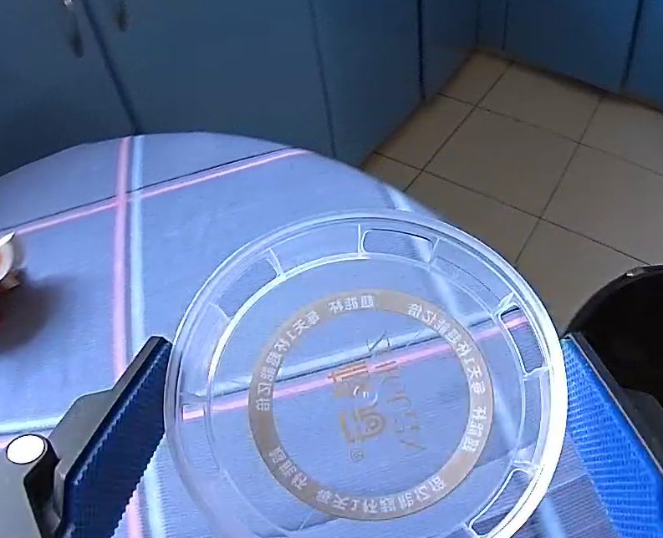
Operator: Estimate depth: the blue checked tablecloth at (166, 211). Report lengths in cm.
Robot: 31.9 cm
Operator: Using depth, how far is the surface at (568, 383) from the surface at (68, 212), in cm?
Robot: 33.4 cm
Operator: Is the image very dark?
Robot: No, it's fairly well lit
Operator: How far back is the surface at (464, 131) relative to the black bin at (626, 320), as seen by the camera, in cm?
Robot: 87.7 cm
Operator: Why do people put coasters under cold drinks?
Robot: To protect the surface from moisture
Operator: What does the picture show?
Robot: A gripper holds a clear round plastic lid with gold printing above a table covered with a striped cloth, with blue cabinets and a tiled floor behind.
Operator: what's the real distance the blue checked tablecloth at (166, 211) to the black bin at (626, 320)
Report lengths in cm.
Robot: 35.4 cm
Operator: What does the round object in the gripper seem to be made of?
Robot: Clear plastic
